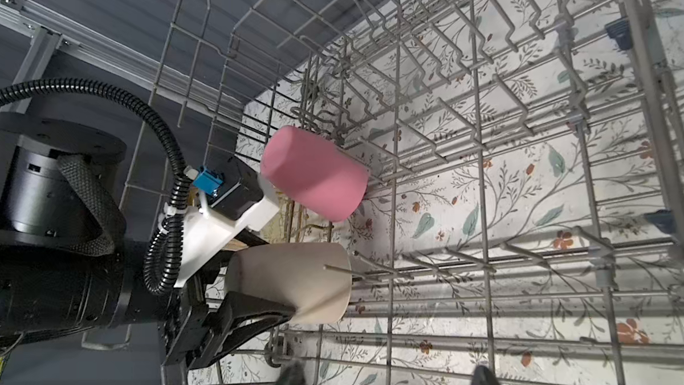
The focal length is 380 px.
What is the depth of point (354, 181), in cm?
43.2
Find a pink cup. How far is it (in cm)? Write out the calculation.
Location: (321, 178)
Endpoints: (266, 144), (361, 199)
Size in pixels = sqrt((361 - 266)**2 + (199 - 144)**2) = 110 px
Real size ~ 11.7 cm
Depth = focal length * real size / size in pixels = 380 * 11.7 / 110 = 40.4 cm
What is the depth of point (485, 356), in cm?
33.2
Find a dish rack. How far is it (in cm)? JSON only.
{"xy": [412, 85], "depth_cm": 51.1}
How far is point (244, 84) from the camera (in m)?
0.901
